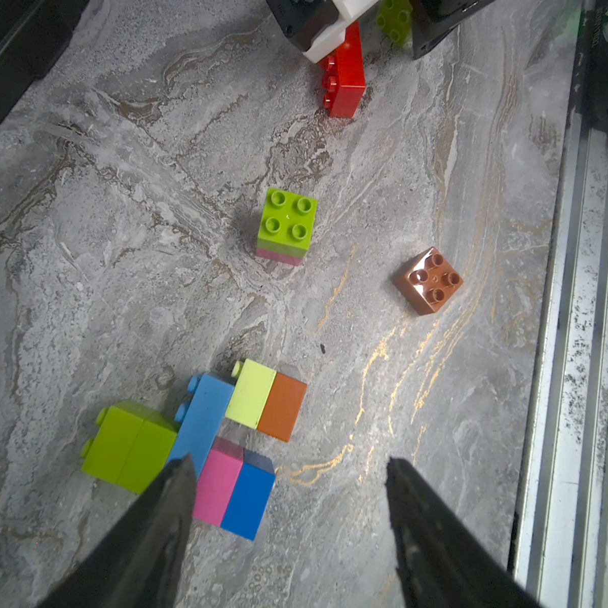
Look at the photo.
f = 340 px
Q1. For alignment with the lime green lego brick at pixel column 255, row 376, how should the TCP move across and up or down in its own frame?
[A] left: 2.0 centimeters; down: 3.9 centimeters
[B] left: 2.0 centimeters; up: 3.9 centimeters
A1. A

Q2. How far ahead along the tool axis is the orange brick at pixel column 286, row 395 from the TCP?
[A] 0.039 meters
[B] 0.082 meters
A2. B

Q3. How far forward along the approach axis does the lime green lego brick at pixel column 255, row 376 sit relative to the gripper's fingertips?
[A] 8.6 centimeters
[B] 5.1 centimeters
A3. A

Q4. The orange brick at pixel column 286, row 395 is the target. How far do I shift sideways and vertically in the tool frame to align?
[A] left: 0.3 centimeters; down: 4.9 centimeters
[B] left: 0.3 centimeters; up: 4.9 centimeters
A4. A

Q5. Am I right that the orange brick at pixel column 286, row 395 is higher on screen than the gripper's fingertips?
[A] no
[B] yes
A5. B

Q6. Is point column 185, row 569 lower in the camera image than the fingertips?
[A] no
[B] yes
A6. B

